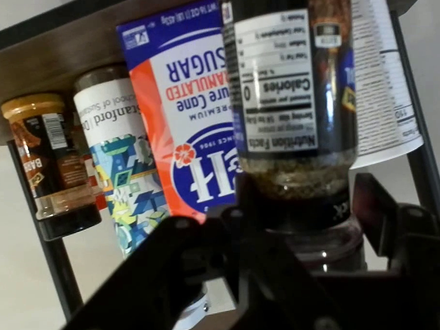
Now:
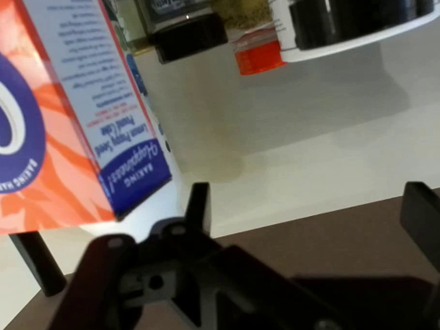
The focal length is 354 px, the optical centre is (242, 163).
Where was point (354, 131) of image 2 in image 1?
hidden
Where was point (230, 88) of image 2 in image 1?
hidden
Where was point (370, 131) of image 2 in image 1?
hidden
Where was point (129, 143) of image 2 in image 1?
hidden
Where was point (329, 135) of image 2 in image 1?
hidden
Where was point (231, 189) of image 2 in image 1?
hidden
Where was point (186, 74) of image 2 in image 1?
hidden
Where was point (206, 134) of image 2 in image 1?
hidden
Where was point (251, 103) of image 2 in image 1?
hidden
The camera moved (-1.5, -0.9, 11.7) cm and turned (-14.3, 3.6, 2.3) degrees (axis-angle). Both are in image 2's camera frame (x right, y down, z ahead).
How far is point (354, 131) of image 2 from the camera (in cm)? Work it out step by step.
In image 1: hidden, so can't triangulate
Depth by eye: about 49.3 cm
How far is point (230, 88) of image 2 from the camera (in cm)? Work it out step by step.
In image 1: hidden, so can't triangulate
Depth by eye: about 48.1 cm
